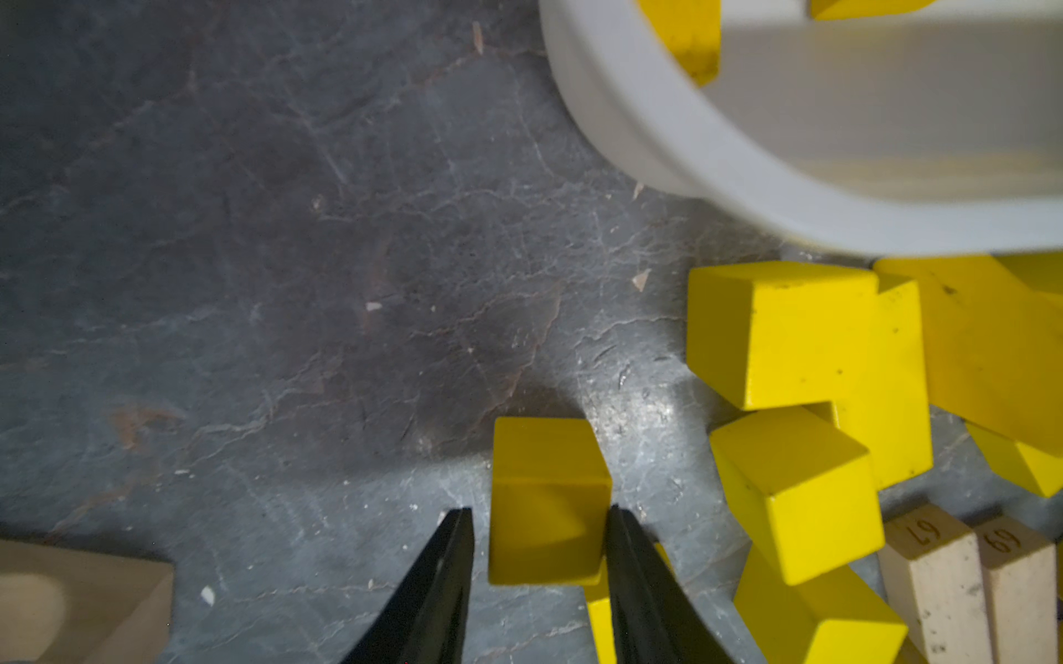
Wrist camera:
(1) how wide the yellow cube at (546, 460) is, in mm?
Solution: 28
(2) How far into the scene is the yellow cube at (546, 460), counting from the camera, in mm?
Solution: 95
